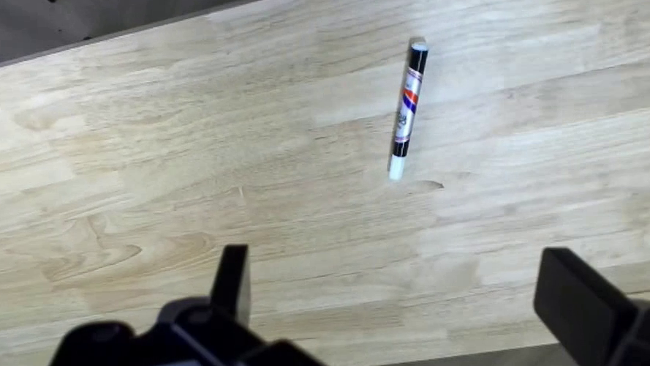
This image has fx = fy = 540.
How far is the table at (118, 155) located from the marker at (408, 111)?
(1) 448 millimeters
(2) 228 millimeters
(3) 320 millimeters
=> (3)
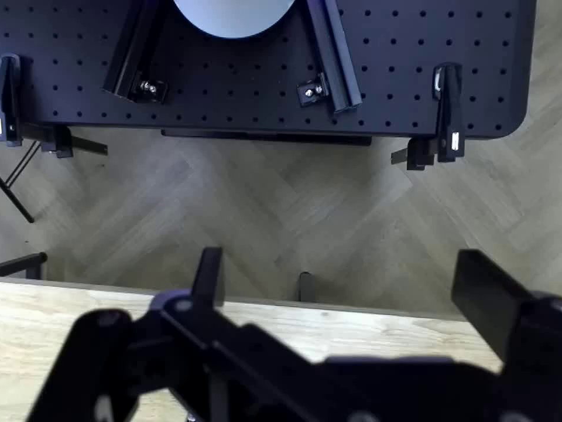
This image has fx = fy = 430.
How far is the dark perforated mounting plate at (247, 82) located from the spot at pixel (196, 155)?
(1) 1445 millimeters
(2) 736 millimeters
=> (2)
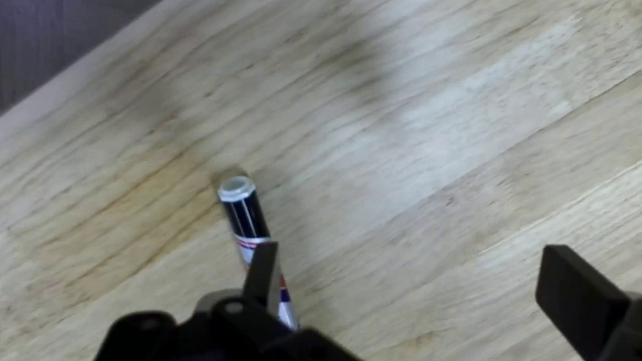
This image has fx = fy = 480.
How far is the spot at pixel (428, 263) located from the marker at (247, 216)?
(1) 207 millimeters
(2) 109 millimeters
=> (2)
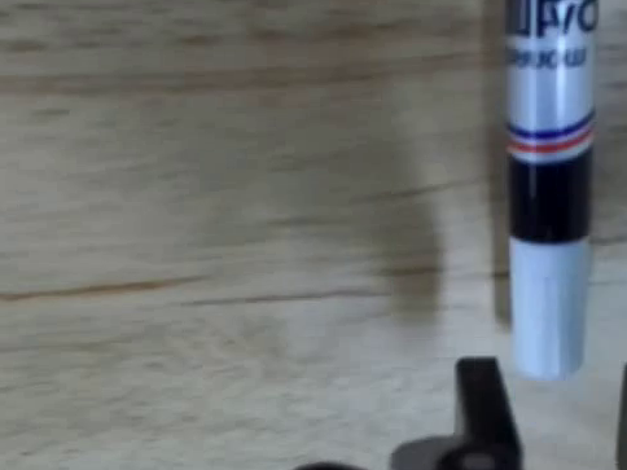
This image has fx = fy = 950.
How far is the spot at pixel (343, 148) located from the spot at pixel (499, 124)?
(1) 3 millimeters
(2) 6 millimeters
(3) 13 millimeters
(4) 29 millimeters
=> (4)
